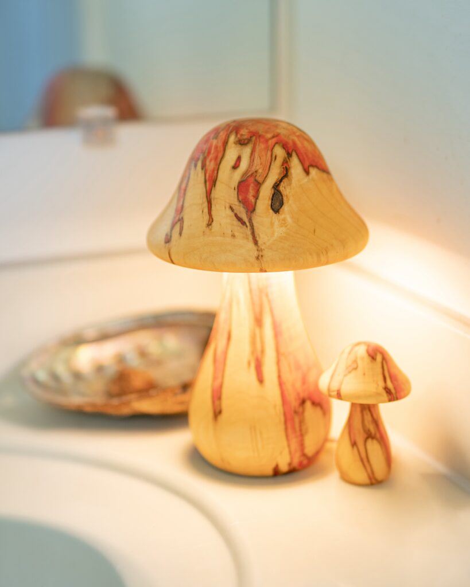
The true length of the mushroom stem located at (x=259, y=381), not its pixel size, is 0.123 m.
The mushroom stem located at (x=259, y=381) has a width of 0.075 m.
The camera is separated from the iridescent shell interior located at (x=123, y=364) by 0.890 m.
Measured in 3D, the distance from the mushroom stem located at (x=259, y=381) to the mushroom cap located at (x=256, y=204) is 0.115 m.
